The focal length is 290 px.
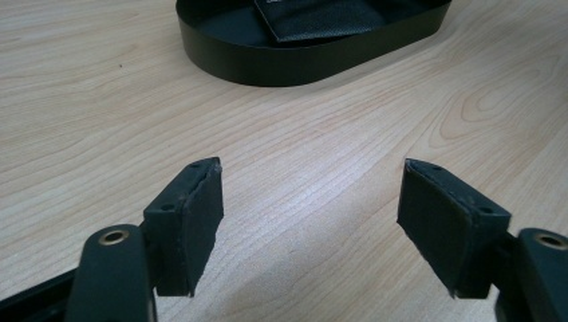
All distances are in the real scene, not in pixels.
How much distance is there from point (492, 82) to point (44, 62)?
14.17 inches

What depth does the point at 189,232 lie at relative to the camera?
7.1 cm

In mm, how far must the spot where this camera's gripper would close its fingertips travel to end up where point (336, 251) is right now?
43

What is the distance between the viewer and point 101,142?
0.552 ft

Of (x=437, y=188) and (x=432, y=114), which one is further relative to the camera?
(x=432, y=114)

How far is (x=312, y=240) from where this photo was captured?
13.6cm

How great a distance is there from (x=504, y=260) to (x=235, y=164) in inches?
5.02

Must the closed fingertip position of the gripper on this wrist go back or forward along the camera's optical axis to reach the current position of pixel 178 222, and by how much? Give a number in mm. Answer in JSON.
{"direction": "back", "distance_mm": 46}

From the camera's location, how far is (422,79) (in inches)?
9.43

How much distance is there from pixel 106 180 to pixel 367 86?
189 mm

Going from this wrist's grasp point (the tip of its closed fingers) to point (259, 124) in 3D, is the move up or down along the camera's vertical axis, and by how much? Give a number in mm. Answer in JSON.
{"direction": "up", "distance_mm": 30}

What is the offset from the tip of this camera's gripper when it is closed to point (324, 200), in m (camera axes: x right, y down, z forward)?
(0.011, 0.014, 0.039)

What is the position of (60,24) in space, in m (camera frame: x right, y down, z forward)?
(-0.200, -0.122, 0.259)

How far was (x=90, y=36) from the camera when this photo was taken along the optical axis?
0.819 feet

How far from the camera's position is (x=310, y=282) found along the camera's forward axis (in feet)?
0.403

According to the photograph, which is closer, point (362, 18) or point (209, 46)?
point (209, 46)

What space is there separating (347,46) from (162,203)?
0.195 meters

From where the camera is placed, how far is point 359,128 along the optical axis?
19.2cm

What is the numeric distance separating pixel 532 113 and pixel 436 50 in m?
0.102

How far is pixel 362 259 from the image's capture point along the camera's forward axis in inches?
5.17

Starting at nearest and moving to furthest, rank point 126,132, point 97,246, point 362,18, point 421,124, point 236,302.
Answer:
point 97,246, point 236,302, point 126,132, point 421,124, point 362,18

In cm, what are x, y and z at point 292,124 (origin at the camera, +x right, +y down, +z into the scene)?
(0.6, -2.4, 19.1)

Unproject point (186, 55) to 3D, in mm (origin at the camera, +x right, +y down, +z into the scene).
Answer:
(-79, -87, 239)

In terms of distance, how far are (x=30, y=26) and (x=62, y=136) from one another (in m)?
0.163

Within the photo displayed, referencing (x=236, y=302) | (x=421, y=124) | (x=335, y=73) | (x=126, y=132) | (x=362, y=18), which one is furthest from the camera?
(x=362, y=18)

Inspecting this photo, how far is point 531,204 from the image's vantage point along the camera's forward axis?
158 mm
